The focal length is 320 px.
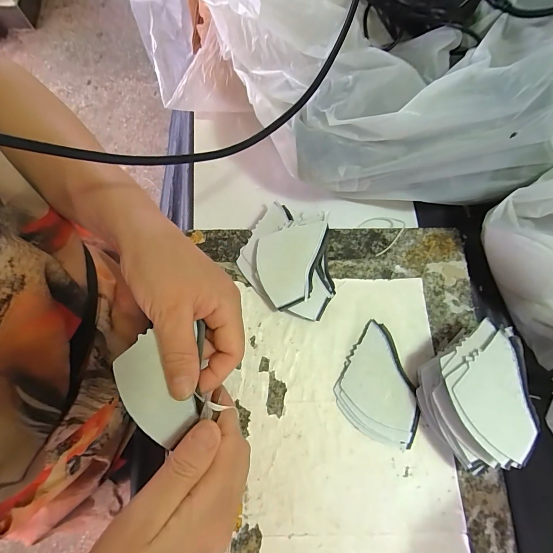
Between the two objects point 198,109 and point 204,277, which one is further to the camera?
point 198,109

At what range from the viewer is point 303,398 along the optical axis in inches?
11.50

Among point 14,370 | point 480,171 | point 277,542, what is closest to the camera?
point 14,370

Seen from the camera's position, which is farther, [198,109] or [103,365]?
[198,109]

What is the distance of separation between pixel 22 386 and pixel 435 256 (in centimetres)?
38.1

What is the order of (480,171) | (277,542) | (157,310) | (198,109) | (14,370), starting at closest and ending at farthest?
(157,310), (14,370), (277,542), (480,171), (198,109)

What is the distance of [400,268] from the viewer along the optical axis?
0.327 meters

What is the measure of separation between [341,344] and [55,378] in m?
0.245

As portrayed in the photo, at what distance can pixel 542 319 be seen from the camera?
0.305 metres

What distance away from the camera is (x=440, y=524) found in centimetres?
27.0

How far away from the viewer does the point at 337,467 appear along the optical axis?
10.98 inches

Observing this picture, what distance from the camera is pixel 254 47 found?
302 mm

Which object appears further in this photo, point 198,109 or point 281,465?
point 198,109

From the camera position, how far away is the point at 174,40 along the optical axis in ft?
1.302

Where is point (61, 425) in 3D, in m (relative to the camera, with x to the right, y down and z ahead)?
(-0.198, 0.137, 0.292)

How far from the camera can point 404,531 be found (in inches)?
10.58

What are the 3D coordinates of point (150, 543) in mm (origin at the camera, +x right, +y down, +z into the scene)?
(-64, 137, 163)

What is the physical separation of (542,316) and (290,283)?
241 millimetres

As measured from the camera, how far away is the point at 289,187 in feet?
1.252

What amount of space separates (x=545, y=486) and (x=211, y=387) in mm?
306

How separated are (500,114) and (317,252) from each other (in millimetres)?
187

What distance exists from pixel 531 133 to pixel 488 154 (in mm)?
32

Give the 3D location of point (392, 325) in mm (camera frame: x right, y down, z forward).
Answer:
(114, 48, 311)
